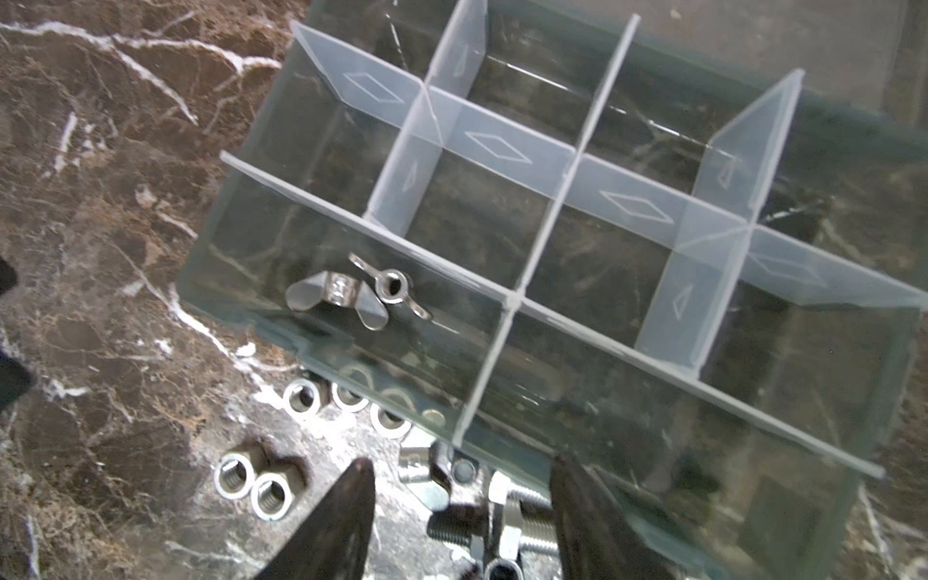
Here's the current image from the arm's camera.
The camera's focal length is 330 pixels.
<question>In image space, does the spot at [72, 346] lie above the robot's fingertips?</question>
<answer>Yes.</answer>
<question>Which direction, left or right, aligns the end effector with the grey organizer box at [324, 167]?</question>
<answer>Left.</answer>
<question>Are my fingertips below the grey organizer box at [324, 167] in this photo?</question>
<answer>Yes.</answer>
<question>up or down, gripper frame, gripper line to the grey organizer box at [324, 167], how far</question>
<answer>58 mm up.</answer>
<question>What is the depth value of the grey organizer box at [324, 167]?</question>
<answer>204 mm.</answer>
